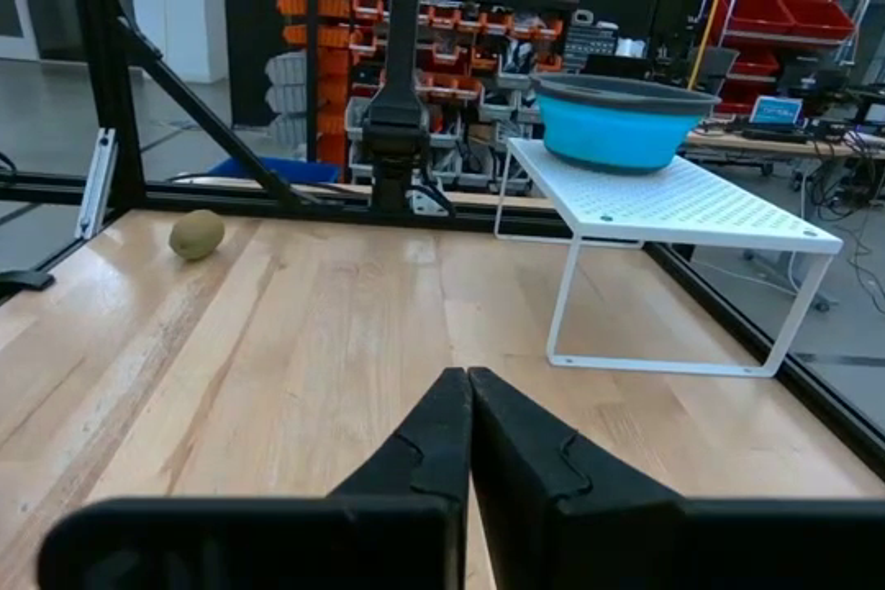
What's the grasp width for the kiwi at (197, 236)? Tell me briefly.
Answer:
2.5in, roughly.
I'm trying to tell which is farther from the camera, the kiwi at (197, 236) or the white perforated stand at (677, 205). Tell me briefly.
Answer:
The kiwi is the more distant one.
